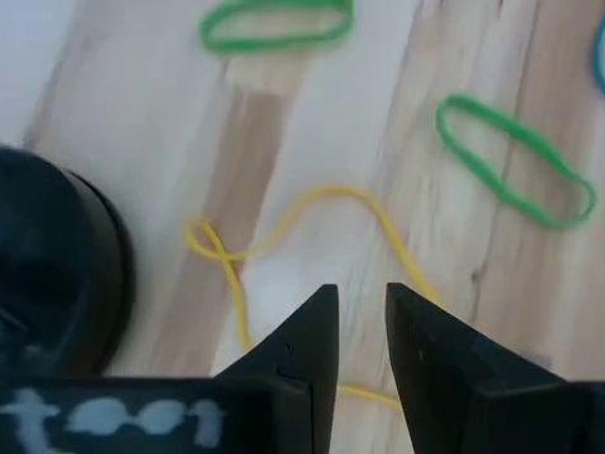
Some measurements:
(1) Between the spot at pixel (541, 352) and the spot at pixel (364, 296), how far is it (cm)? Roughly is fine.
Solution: approximately 7 cm
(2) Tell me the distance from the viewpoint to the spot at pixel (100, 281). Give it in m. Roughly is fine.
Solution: approximately 0.18 m
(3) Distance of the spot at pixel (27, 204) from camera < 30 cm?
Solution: yes
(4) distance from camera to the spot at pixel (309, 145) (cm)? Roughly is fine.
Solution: approximately 19 cm
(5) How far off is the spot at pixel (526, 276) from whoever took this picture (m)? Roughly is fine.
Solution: approximately 0.16 m
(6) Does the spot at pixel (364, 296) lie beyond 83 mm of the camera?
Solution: yes
